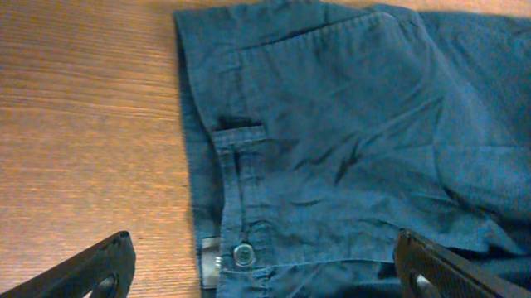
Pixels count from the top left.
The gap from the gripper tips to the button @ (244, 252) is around 13.5 centimetres.
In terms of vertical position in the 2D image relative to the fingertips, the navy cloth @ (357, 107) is further up.
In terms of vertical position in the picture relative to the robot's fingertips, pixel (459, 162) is further up.
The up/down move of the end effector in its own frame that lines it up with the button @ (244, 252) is 9.9 centimetres down.
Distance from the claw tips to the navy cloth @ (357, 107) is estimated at 19.0 centimetres.
